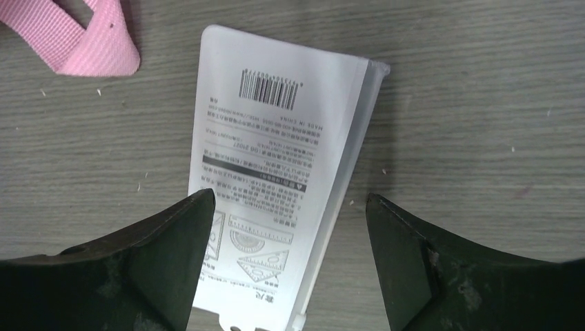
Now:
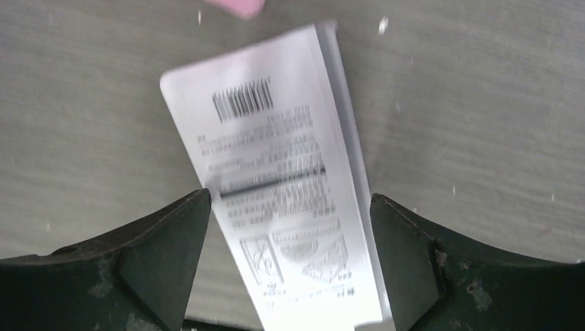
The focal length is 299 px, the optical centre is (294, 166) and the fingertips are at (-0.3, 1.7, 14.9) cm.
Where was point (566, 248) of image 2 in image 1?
[566, 205]
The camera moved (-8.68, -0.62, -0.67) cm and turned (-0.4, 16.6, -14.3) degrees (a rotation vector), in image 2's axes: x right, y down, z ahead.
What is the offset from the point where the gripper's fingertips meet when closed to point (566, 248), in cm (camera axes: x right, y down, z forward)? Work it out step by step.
Match in image 1: (566, 205)
Lens distortion: small
Without the rotation = (566, 205) rotated by (0.4, -16.6, 14.3) degrees = (425, 241)
Shift in x = 425 - 566 = -141 px
Pixels from centre = 425 - 294 = 131 px
Depth = (focal length * move right - pixels from centre * move ahead) / shift = (299 * (-8.68) - 131 * (-0.67)) / (-141) = (-2595.32 - (-87.77)) / (-141) = -2507.55 / (-141) = 17.8 cm
Right of the camera: about 16.4 cm
Down from the camera: about 4.9 cm
From the fingertips = (right, down, depth) - fingertips = (16.4, 4.9, 17.8) - (-0.3, 1.7, 14.9) = (16.7, 3.2, 2.9) cm
Between the fingers? no
